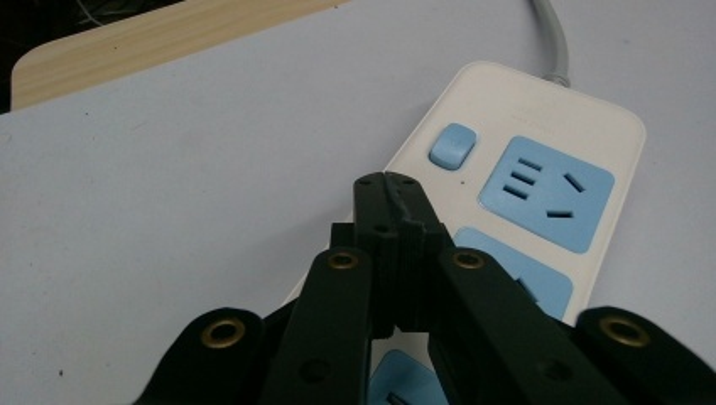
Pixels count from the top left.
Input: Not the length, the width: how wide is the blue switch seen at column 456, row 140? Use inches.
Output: ~0.4 inches.
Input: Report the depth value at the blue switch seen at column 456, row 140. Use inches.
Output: ~4.9 inches.
